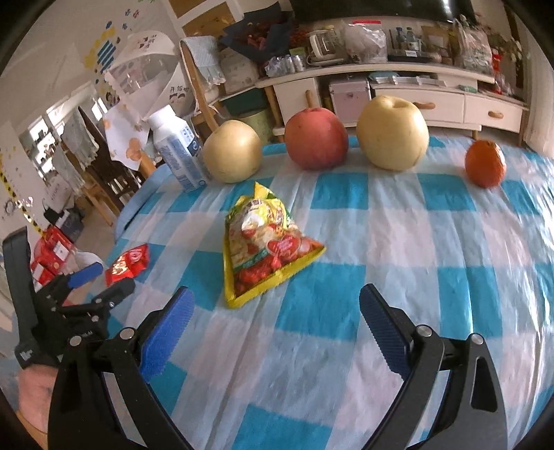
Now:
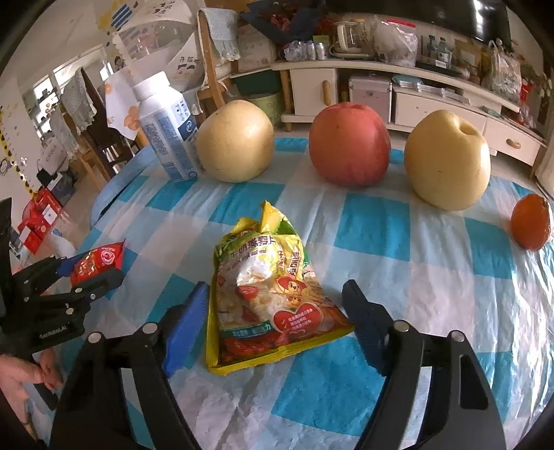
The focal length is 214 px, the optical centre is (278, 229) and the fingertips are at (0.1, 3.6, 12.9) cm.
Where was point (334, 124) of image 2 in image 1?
[297, 125]
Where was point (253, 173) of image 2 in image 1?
[250, 172]
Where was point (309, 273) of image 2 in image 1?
[292, 225]
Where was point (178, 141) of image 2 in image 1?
[188, 157]
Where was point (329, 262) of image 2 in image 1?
[307, 219]
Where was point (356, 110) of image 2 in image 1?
[314, 112]
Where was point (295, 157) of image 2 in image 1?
[279, 157]
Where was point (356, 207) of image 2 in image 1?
[325, 182]
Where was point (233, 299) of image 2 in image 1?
[240, 242]
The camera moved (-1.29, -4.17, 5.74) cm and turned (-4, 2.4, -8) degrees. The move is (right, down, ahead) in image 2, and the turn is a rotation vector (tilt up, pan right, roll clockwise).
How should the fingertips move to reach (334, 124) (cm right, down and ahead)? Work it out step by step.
Same point in image 1: (297, 125)
Lens distortion: too large to triangulate
Depth ≈ 14.4 cm
Right of the camera ≈ 4.3 cm
Down from the camera ≈ -7.9 cm
Offset = (right, down, depth) - fingertips = (4.3, -7.9, 14.4) - (0.1, 3.6, 12.9) = (4.2, -11.5, 1.5) cm
Between the fingers? no
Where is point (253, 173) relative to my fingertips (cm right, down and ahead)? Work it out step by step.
Same point in image 1: (250, 172)
Lens distortion: small
With the camera's turn undone = (250, 172) rotated by (4, -2.4, 8) degrees = (250, 151)
Shift in y = 151 - 173 = -22 px
Pixels from centre = 151 - 229 = -78 px
Depth = (focal length · move down - pixels from centre · move ahead) / shift = (214 · (-4.17) - (-78) · 5.74) / (-22) = (-892.38 - (-447.72)) / (-22) = -444.66 / (-22) = 20.2 cm
Right of the camera = (x - centre x) · depth / focal length = (253 - 278) · 20.2 / 214 = -2.4 cm
Down from the camera = (y - centre y) · depth / focal length = (173 - 229) · 20.2 / 214 = -5.3 cm
Offset = (right, down, depth) - fingertips = (-2.4, -5.3, 20.2) - (0.1, 3.6, 12.9) = (-2.5, -8.9, 7.3) cm
Between the fingers? no
